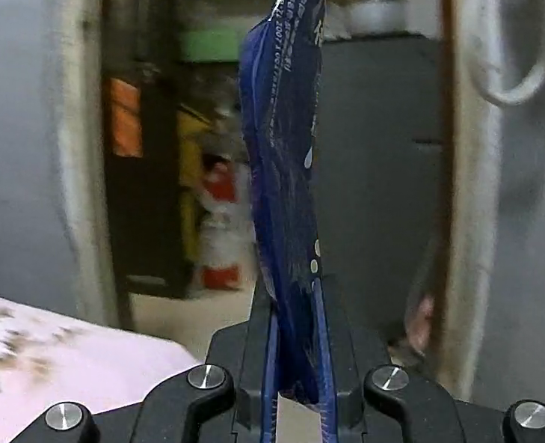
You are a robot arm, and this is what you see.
The surface at column 54, row 173 sits 29.8 inches from the camera.
The surface at column 469, row 286 sits 32.7 inches from the camera.
The surface at column 424, row 119 sits 44.1 inches from the camera.
The surface at column 133, row 36 sits 57.8 inches from the camera.
